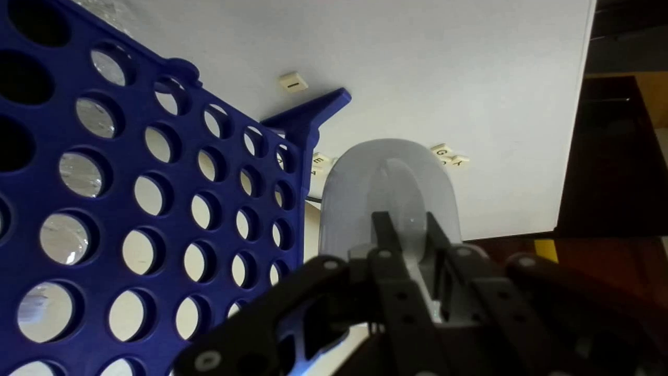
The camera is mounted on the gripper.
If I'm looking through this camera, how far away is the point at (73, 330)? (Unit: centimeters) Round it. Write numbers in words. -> sixteen centimetres
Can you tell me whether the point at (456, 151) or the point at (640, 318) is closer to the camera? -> the point at (640, 318)
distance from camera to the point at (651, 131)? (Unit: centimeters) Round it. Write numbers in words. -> one hundred thirteen centimetres
